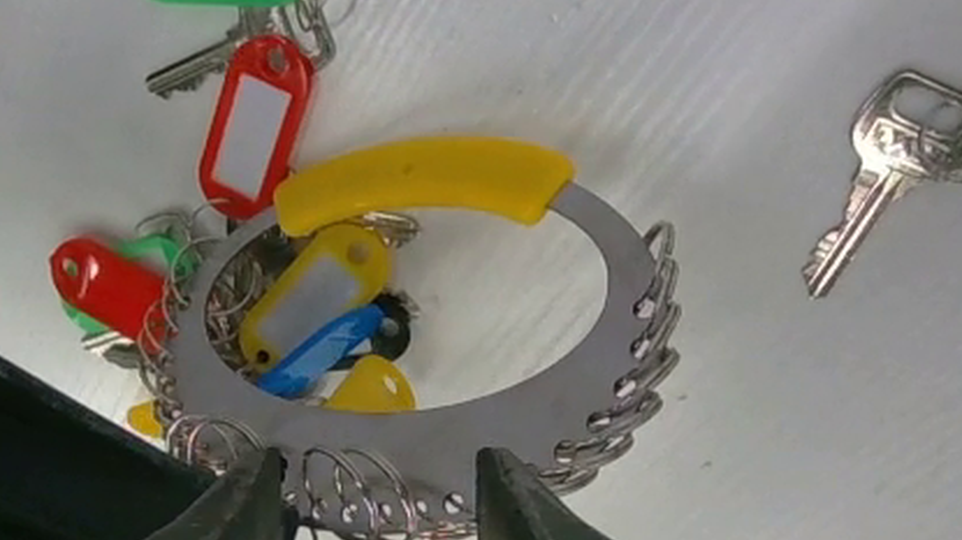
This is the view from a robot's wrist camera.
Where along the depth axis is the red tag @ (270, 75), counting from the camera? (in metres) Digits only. 0.225
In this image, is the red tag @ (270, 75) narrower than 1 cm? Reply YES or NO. NO
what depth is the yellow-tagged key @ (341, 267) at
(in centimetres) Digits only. 22.3
